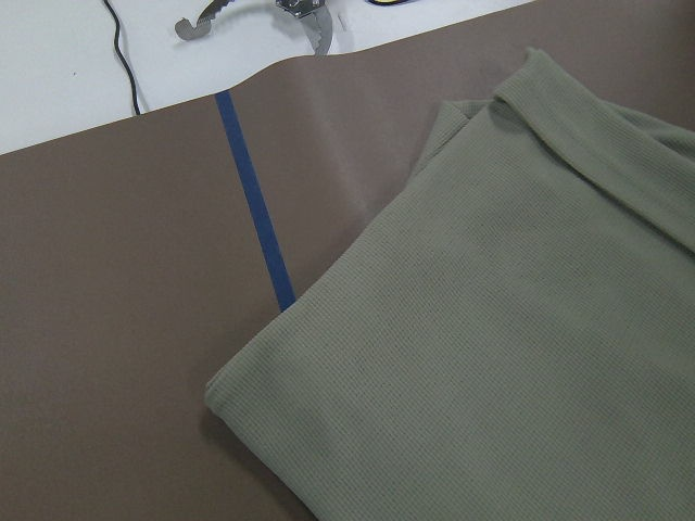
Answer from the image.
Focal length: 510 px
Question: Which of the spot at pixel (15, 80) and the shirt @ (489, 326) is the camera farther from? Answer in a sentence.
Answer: It would be the spot at pixel (15, 80).

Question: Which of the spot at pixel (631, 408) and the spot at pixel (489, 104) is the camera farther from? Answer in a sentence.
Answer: It would be the spot at pixel (489, 104).

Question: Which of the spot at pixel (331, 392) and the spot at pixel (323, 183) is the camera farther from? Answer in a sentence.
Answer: It would be the spot at pixel (323, 183).

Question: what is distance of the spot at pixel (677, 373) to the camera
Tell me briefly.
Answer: Somewhere near 260 mm.

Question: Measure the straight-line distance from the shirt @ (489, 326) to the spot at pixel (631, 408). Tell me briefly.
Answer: Looks like 80 mm.

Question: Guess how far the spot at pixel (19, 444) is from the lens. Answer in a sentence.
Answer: It's about 257 mm away.

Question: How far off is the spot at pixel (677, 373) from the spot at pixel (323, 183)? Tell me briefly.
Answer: Around 220 mm, point to point.

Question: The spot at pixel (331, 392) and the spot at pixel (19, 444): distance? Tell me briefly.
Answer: Close to 162 mm.

